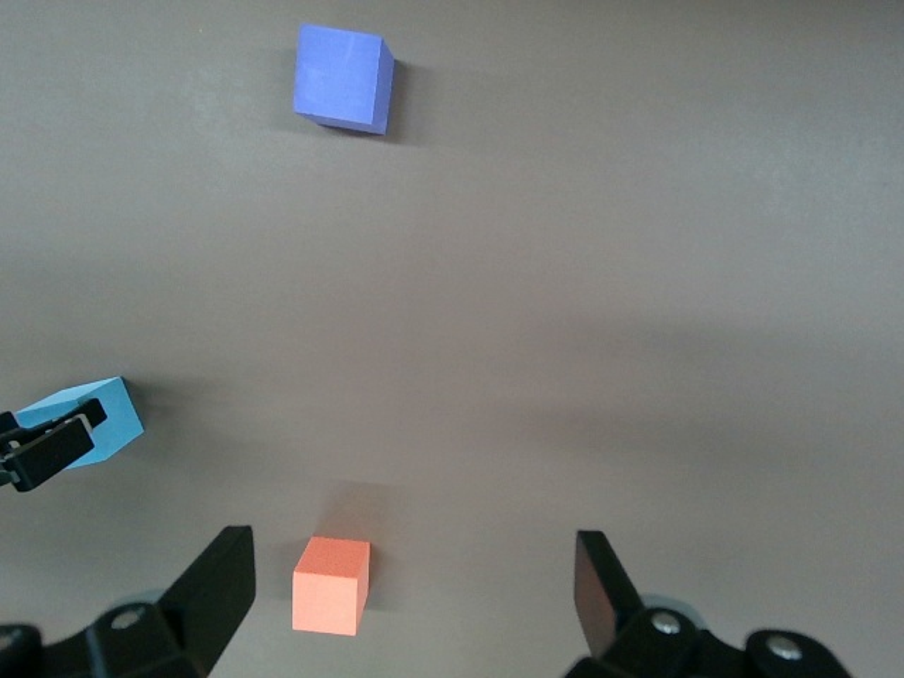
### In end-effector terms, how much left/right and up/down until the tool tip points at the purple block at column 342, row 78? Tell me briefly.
6.7 cm left and 21.9 cm up in the gripper's frame.

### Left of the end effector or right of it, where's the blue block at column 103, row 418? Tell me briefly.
left

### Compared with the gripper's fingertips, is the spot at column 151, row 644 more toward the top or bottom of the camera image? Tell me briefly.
The spot at column 151, row 644 is closer to the bottom edge than the gripper's fingertips.

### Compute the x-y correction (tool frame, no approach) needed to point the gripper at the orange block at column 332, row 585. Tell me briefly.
Go 9.9 cm left and 20.2 cm down.

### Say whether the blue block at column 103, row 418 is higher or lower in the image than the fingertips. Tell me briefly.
The blue block at column 103, row 418 is higher in the image.

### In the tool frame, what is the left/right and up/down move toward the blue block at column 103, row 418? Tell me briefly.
Move the gripper 28.7 cm left and 4.1 cm down.

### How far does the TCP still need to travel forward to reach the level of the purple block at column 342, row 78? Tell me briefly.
Looks like 24.9 cm.

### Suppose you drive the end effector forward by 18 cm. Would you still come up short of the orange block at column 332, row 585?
yes

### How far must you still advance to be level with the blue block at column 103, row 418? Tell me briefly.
30.0 cm or so.

